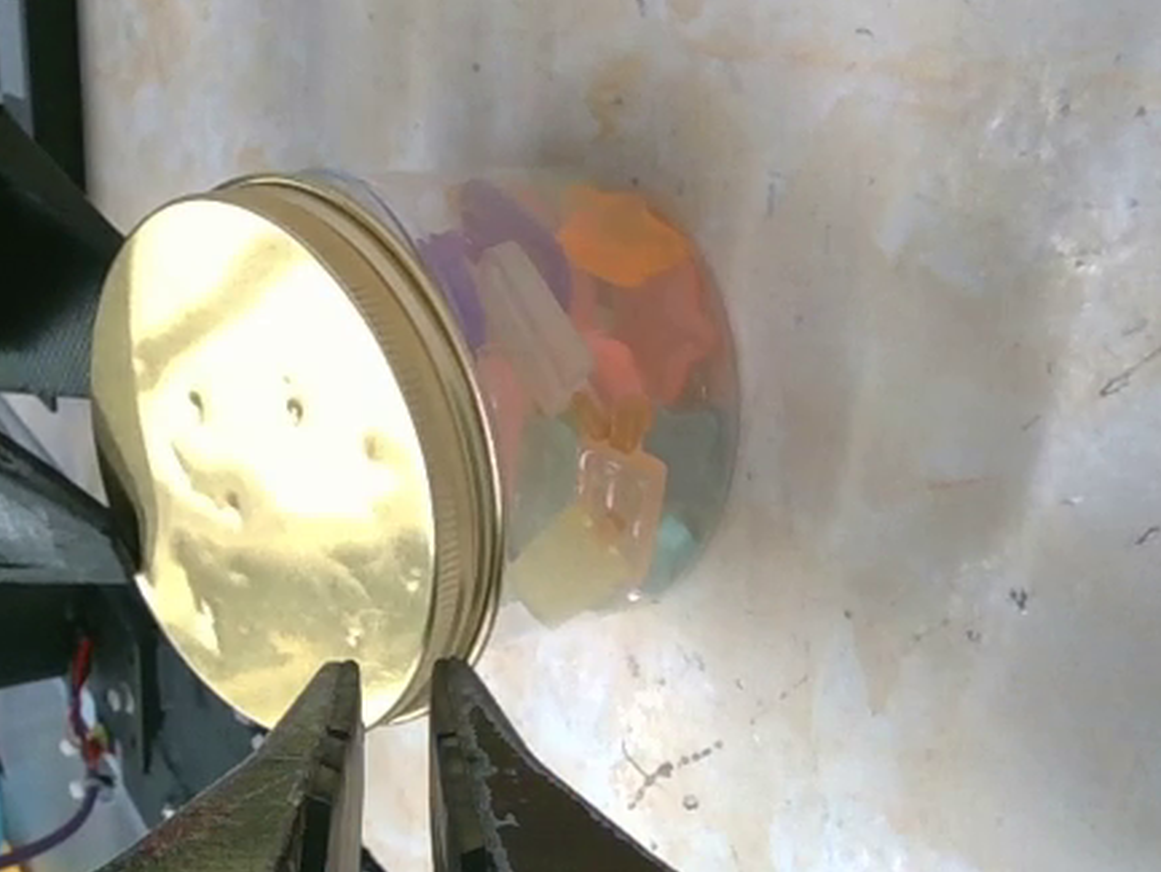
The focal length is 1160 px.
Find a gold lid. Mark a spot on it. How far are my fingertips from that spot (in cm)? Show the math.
Where the fingertips would meet: pixel (396, 681), depth ≈ 14.9 cm
Gold lid: pixel (288, 403), depth ≈ 15.7 cm
Ahead = object depth - fingertip depth = 15.7 - 14.9 = 0.8 cm
Right of the fingertips ≈ -1.5 cm
Down from the fingertips ≈ -3.6 cm
Total distance = √(ahead² + right² + down²) = √(0.8² + (-1.5)² + (-3.6)²) = 4.0 cm
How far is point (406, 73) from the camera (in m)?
0.250
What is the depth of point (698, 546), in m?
0.188
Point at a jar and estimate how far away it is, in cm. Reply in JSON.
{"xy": [414, 358], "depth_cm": 14.3}
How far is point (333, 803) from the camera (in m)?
0.101
